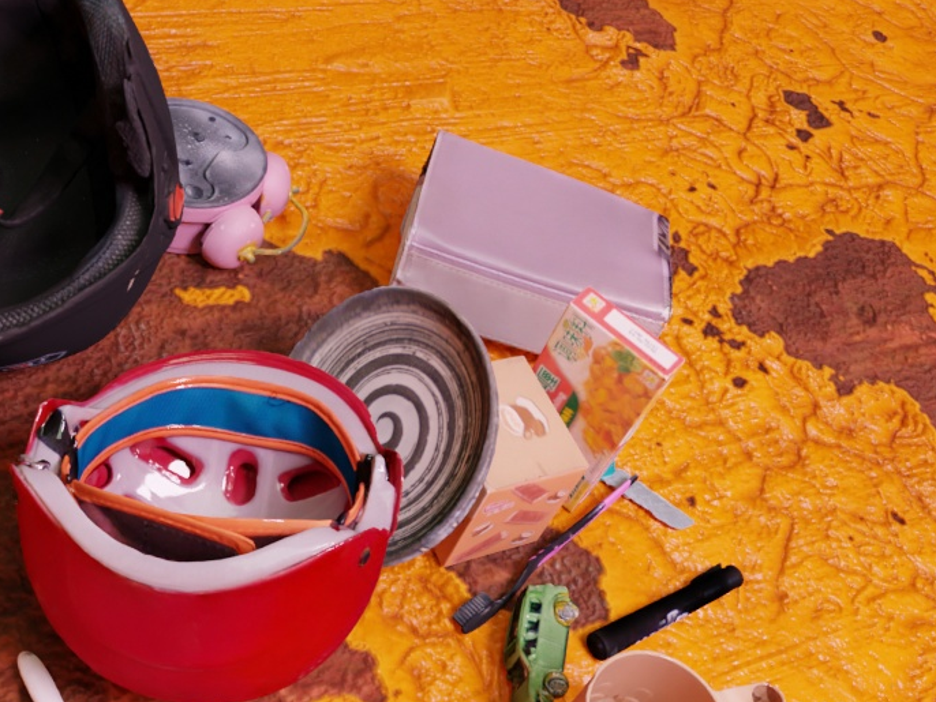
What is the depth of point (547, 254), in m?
0.89
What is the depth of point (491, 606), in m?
0.83
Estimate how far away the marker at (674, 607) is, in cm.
83.0
